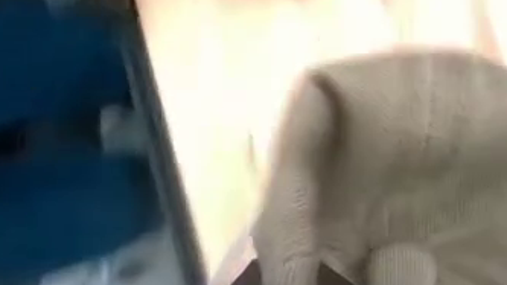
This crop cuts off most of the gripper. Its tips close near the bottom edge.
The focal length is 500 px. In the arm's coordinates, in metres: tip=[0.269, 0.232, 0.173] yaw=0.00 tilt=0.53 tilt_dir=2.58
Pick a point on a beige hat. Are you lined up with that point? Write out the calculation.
Beige hat: at (491, 179)
Spot straight below the gripper: (362, 235)
Gap right in the image ≈ 0.039 m
Gap up in the image ≈ 0.019 m
Image right, in the arm's axes = (cos(yaw), sin(yaw)) = (cos(0.00), sin(0.00)) = (1.000, 0.000)
Image up, in the arm's axes = (-sin(yaw), cos(yaw)) = (0.000, 1.000)
Move = gap right × image right + gap up × image up = 0.039 × (1.000, 0.000) + 0.019 × (0.000, 1.000) = (0.039, 0.019) m
Target = tip + move = (0.269, 0.232) + (0.039, 0.019) = (0.308, 0.251) m
Length of the move = √(0.039² + 0.019²) = 0.043 m
Lined up (within 0.02 m)? 0.043 ≥ 0.02, so no
